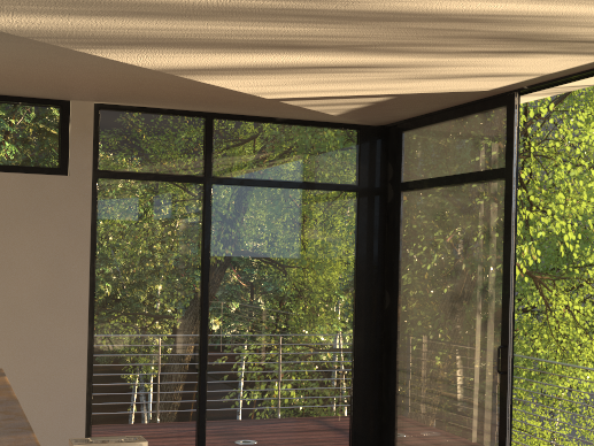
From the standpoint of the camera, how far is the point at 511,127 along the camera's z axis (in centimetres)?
590

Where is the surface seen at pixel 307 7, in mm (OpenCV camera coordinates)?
(30, -571, 2718)

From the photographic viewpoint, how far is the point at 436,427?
669 cm

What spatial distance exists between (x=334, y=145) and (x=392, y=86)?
102 inches

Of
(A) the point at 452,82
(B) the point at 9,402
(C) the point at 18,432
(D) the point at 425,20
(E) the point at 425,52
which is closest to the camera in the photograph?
(C) the point at 18,432

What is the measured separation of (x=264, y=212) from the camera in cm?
736

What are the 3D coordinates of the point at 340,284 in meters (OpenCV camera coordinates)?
(0.33, 0.46, 7.53)

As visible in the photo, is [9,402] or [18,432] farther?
[9,402]

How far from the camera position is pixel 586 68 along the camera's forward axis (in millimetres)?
5104

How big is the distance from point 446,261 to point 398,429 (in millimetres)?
1405

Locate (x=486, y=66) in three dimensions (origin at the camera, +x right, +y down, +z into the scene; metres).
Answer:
(0.85, -0.70, 4.52)

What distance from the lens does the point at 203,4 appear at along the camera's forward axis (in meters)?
2.54

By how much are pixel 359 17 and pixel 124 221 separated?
4342 millimetres

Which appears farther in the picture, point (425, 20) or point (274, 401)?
point (274, 401)

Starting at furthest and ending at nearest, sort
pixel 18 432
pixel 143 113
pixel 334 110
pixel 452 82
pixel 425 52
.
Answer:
pixel 143 113 > pixel 334 110 > pixel 452 82 > pixel 425 52 > pixel 18 432

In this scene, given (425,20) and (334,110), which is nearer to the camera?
(425,20)

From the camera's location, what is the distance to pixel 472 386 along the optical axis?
20.4ft

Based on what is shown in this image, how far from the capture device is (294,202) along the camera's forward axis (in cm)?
743

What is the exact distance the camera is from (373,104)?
19.0 feet

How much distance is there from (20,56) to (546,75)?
9.39ft

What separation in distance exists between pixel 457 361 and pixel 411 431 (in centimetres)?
87

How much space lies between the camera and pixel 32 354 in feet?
22.1

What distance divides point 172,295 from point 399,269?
1.62 metres
